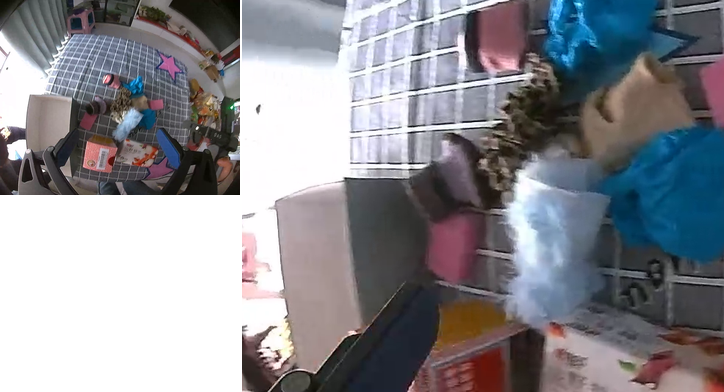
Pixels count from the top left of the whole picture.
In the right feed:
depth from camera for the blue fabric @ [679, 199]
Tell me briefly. Seen from the camera, the blue fabric @ [679, 199] lies at a depth of 0.238 metres.
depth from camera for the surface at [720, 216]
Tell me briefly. Seen from the camera, the surface at [720, 216] lies at a depth of 0.235 metres.
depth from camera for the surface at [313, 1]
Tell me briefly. Seen from the camera, the surface at [313, 1] lies at a depth of 1.031 metres.
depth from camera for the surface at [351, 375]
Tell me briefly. Seen from the camera, the surface at [351, 375] lies at a depth of 0.083 metres.
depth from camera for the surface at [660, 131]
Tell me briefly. Seen from the camera, the surface at [660, 131] lies at a depth of 0.266 metres.
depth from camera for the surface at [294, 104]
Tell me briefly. Seen from the camera, the surface at [294, 104] lies at a depth of 2.031 metres.
